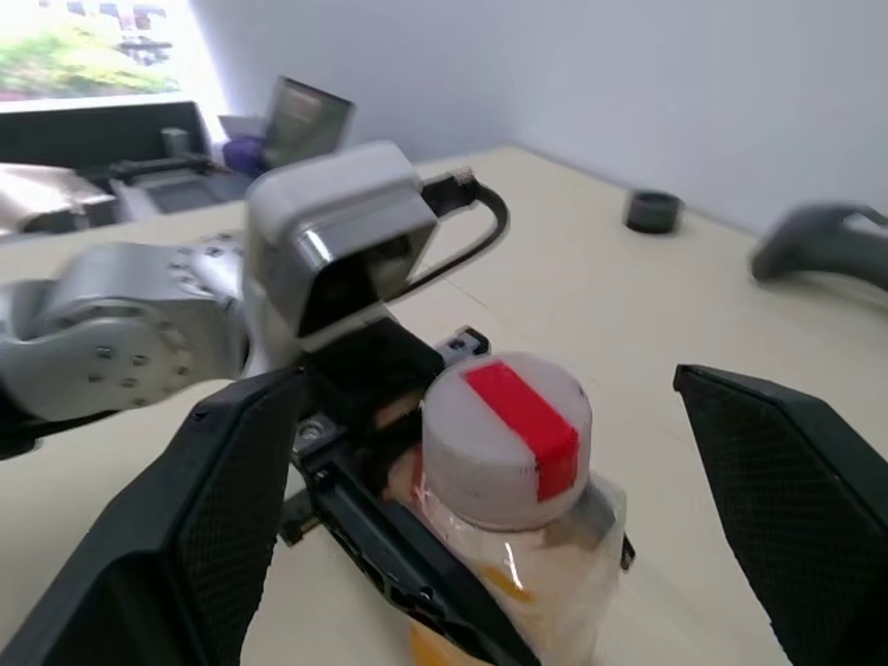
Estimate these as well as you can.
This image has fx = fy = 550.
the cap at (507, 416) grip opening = 0.04 metres
